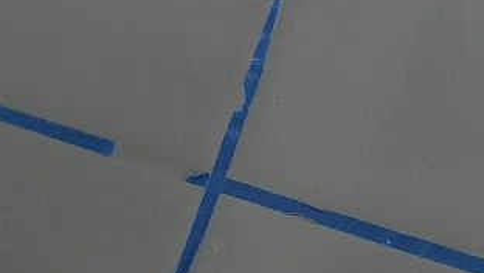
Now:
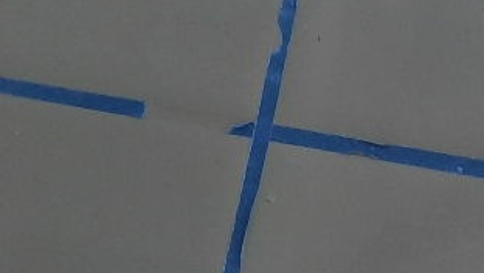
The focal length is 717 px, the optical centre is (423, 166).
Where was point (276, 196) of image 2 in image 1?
[219, 244]
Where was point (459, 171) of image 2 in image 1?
[388, 243]
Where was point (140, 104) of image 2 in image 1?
[110, 144]
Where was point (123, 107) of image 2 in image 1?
[95, 144]
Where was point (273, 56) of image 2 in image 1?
[235, 114]
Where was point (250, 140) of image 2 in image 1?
[203, 189]
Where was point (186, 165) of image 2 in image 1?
[143, 205]
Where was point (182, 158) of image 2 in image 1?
[139, 198]
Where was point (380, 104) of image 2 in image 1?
[324, 172]
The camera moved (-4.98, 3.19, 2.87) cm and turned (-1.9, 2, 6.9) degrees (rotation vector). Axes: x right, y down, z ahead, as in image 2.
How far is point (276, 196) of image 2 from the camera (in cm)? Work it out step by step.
Same point in image 1: (219, 244)
Lens distortion: small
With the camera's turn undone = (219, 244) rotated by (1.9, -2, -6.9) degrees = (202, 246)
Disparity in x = 202 - 276 = -74 px
Pixels from centre = 202 - 423 = -221 px
Depth = (focal length * move right - pixels from centre * move ahead) / disparity = (717 * (-4.98) - (-221) * 2.87) / (-74) = (-3570.66 - (-634.27)) / (-74) = -2936.39 / (-74) = 39.7 cm
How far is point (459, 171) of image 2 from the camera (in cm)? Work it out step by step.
Same point in image 1: (388, 243)
Lens distortion: small
With the camera's turn undone = (388, 243) rotated by (1.9, -2, -6.9) degrees = (371, 224)
Disparity in x = 371 - 459 = -88 px
Pixels from centre = 371 - 423 = -52 px
Depth = (focal length * move right - pixels from centre * move ahead) / disparity = (717 * (-4.98) - (-52) * 2.87) / (-88) = (-3570.66 - (-149.24)) / (-88) = -3421.42 / (-88) = 38.9 cm
